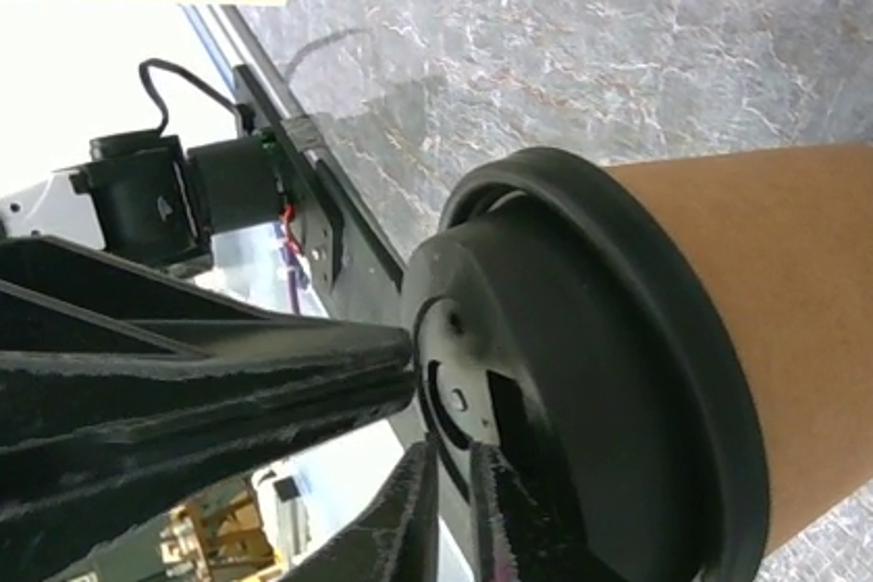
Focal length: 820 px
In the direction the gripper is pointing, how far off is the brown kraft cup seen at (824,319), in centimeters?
About 0.6 centimeters.
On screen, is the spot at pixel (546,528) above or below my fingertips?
In the picture, the spot at pixel (546,528) is below the fingertips.
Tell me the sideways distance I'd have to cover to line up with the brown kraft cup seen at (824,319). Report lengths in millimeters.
That's 59 millimeters to the right.
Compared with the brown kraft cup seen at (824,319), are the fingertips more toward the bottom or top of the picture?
The fingertips are closer to the bottom edge than the brown kraft cup seen at (824,319).
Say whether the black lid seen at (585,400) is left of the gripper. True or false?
False.
